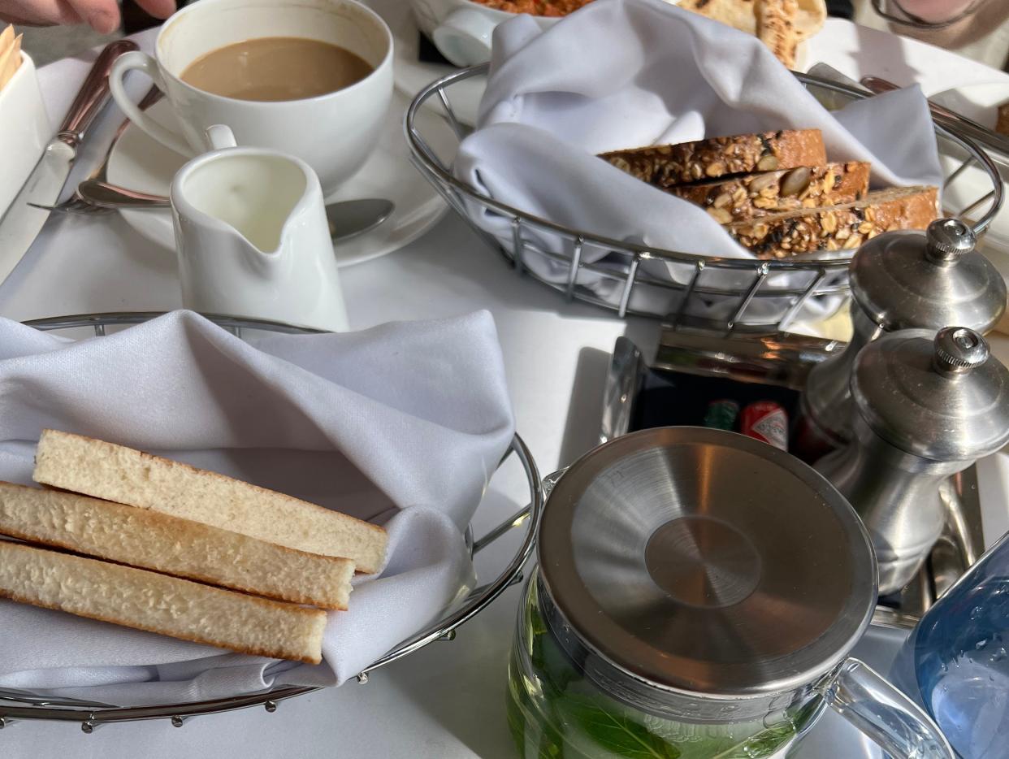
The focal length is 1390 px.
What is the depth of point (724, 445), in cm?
41.6
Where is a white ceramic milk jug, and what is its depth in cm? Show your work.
Location: (255, 237)
Edges: (207, 130), (316, 328)
Size in the image = √((316 - 207)² + (328 - 130)²) = 226 px
Physical size ≈ 8.4 cm
Distance from the camera = focal length · physical size / size in the image = 1390 · 8.4 / 226 = 51.7 cm
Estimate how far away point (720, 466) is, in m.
0.41
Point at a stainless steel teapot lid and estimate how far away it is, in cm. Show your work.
Location: (708, 563)
Edges: (544, 518), (871, 609)
Size in the image = √((871 - 544)² + (609 - 518)²) = 339 px
Physical size ≈ 9.5 cm
Distance from the camera = focal length · physical size / size in the image = 1390 · 9.5 / 339 = 39.0 cm
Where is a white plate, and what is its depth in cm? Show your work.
Location: (368, 182)
Edges: (108, 175), (435, 191)
Size in the image = √((435 - 108)² + (191 - 175)²) = 327 px
Physical size ≈ 15.1 cm
Distance from the camera = focal length · physical size / size in the image = 1390 · 15.1 / 327 = 64.2 cm
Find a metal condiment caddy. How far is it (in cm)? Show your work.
Location: (784, 387)
Edges: (617, 338), (975, 559)
Size in the image = √((975 - 617)² + (559 - 338)²) = 421 px
Physical size ≈ 16.4 cm
Distance from the camera = focal length · physical size / size in the image = 1390 · 16.4 / 421 = 54.1 cm
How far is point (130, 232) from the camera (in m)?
0.62
